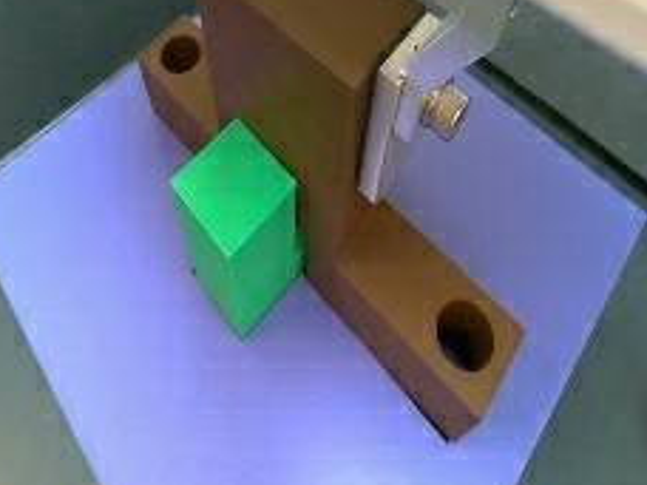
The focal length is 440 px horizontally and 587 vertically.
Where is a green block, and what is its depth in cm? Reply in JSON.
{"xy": [242, 228], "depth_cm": 13.9}
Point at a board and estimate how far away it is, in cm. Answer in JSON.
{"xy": [95, 364], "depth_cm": 17.3}
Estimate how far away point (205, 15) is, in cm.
14.0
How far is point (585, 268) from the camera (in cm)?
19.2
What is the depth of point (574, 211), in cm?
20.5
